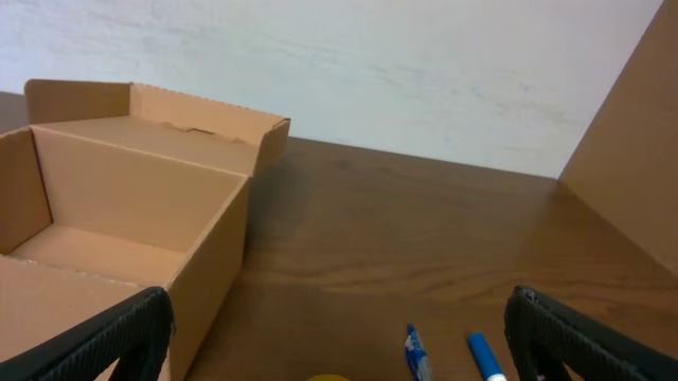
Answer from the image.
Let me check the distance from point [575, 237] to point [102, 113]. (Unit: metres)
Roughly 0.64 metres in a straight line.
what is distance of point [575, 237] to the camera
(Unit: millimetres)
Roughly 509 millimetres.
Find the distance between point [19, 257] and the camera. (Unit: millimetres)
Looks like 288 millimetres.
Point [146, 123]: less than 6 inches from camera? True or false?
False.
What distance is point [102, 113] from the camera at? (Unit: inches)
About 14 inches.
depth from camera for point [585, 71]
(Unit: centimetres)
I'd say 59 centimetres.
